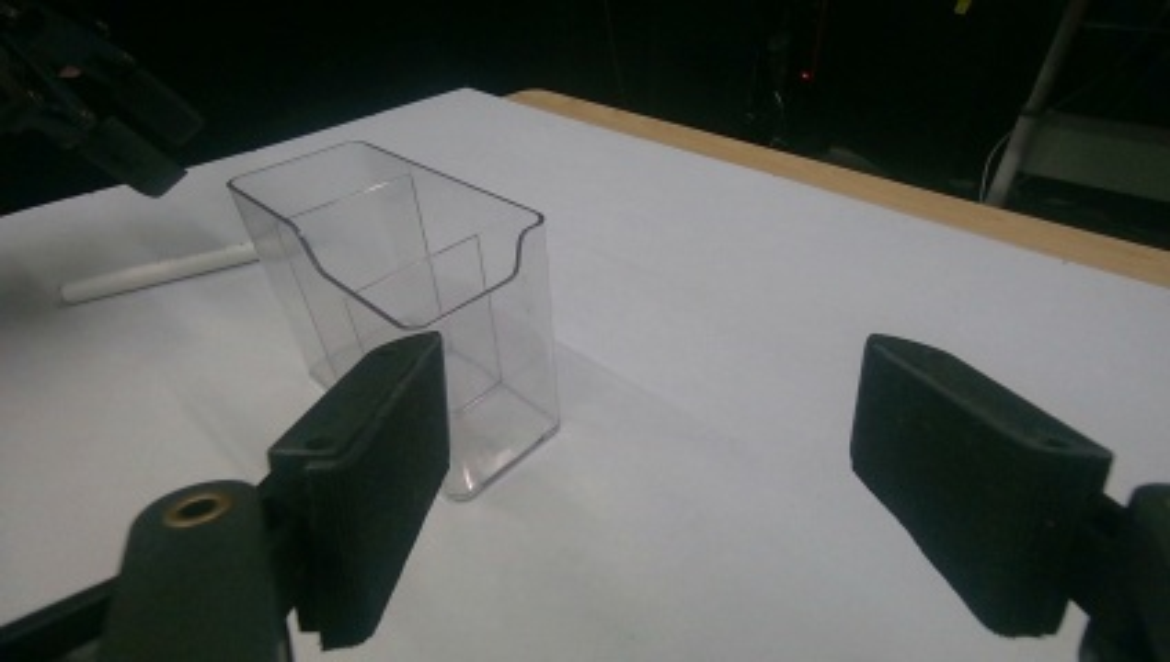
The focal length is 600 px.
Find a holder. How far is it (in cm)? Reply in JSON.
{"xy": [401, 296], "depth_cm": 22.5}
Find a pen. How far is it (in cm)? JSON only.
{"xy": [158, 274], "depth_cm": 36.8}
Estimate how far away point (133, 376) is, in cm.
30.1
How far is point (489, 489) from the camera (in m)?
0.239
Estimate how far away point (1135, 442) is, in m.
0.249
